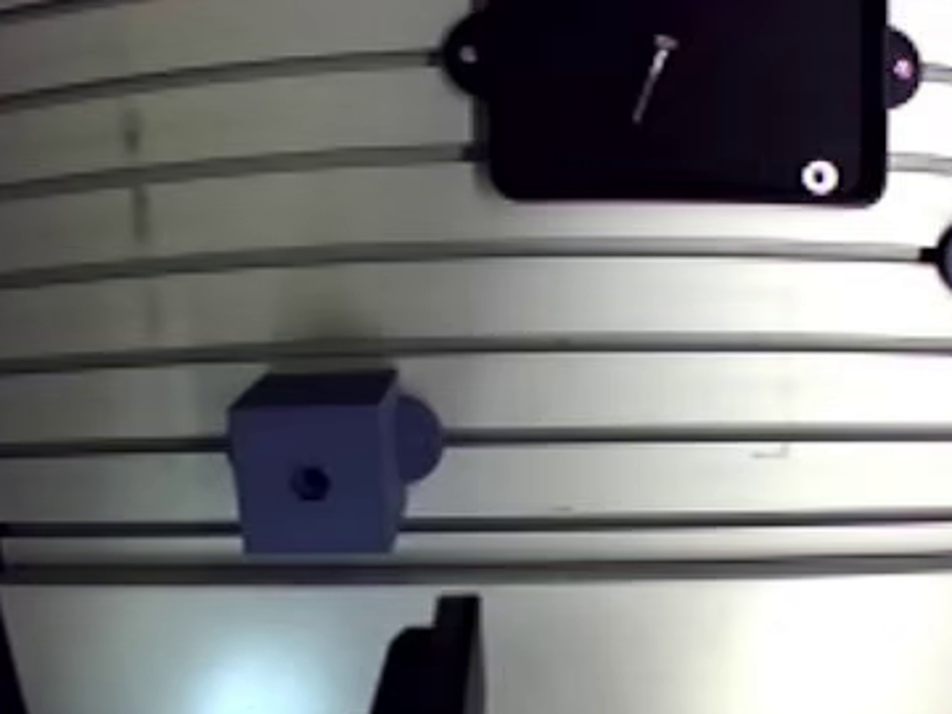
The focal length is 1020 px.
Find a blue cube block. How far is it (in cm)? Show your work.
Location: (334, 440)
Edge pixels: (332, 374), (338, 552)
Span in pixels = √((338 − 332)² + (552 − 374)²) = 178 px
Physical span ≈ 8.9 cm
Depth = focal length × physical span ÷ span in pixels = 1020 × 8.9 ÷ 178 = 51.0 cm
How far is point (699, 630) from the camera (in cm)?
56.9
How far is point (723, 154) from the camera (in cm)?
48.3
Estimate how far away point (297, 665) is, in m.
0.570
